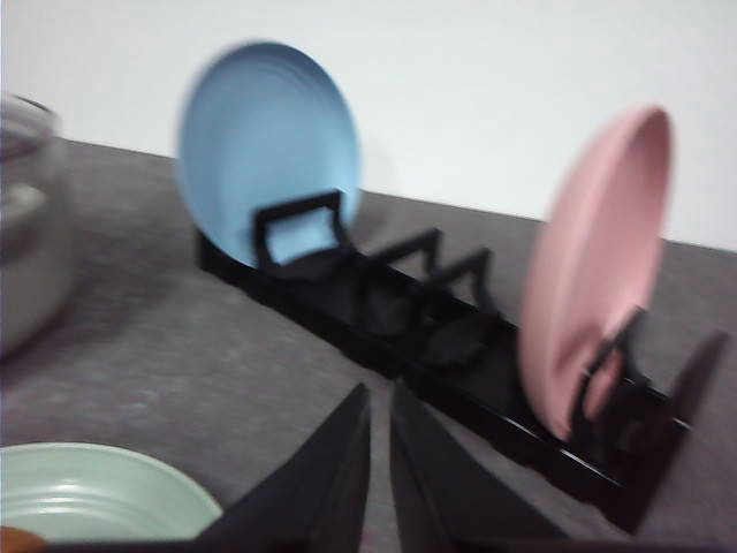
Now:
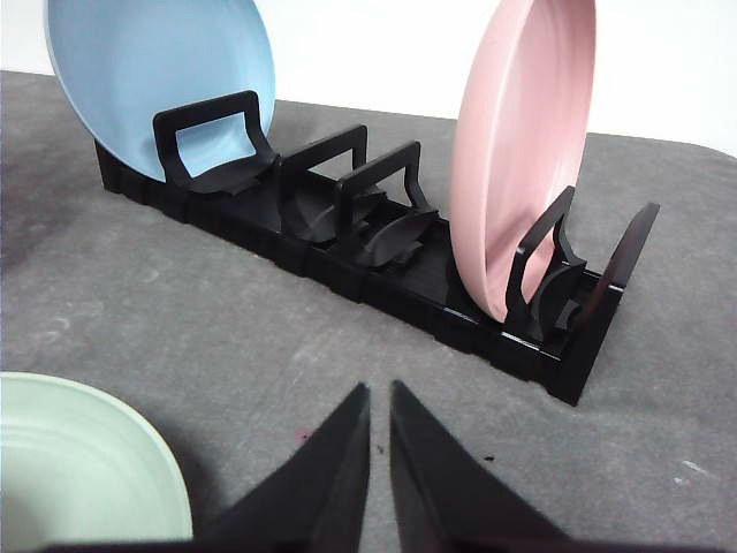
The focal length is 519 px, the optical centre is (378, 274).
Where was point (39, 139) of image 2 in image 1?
[146, 216]
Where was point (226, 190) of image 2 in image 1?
[306, 279]
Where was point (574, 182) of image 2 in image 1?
[640, 302]
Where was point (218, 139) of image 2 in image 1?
[303, 230]
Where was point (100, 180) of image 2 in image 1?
[194, 258]
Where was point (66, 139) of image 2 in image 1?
[168, 218]
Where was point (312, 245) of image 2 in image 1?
[379, 339]
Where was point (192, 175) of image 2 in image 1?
[276, 262]
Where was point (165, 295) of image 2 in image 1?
[241, 375]
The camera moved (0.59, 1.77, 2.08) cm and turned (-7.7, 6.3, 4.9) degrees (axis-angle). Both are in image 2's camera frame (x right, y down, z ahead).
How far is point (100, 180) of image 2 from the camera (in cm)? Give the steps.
Match in image 1: (194, 258)
Lens distortion: small
Corrected for the turn = (194, 258) rotated by (7.7, -6.3, -4.9) degrees = (120, 204)
Shift in y = 204 - 180 = 24 px
Pixels from centre = 204 - 274 = -70 px
Depth = (focal length * move down - pixels from centre * move ahead) / shift = (519 * 1.77 - (-70) * 2.08) / 24 = (918.63 - (-145.6)) / 24 = 1064.23 / 24 = 44.3 cm
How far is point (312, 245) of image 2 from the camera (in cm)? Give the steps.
Match in image 1: (379, 339)
Lens distortion: small
Corrected for the turn = (379, 339) rotated by (7.7, -6.3, -4.9) degrees = (324, 271)
Shift in y = 271 - 245 = 26 px
Pixels from centre = 271 - 274 = -3 px
Depth = (focal length * move down - pixels from centre * move ahead) / shift = (519 * 1.77 - (-3) * 2.08) / 26 = (918.63 - (-6.24)) / 26 = 924.87 / 26 = 35.6 cm
